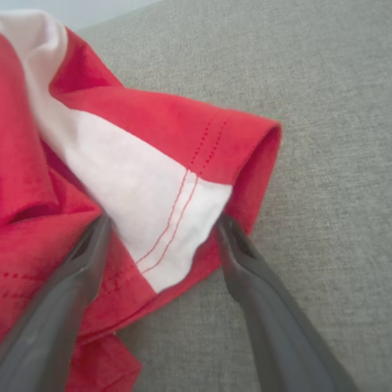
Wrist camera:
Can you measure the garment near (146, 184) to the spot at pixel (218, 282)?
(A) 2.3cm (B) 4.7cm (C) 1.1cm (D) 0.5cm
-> (B) 4.7cm
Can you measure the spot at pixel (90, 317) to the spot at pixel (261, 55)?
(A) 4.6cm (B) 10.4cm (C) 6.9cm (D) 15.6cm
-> (D) 15.6cm
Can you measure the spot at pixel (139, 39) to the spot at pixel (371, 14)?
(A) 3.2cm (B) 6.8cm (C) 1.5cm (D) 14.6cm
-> (D) 14.6cm
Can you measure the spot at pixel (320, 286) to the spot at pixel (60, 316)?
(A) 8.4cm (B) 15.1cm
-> (A) 8.4cm
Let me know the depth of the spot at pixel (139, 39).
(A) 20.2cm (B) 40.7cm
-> (A) 20.2cm
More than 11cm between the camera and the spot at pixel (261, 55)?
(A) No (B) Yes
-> (B) Yes
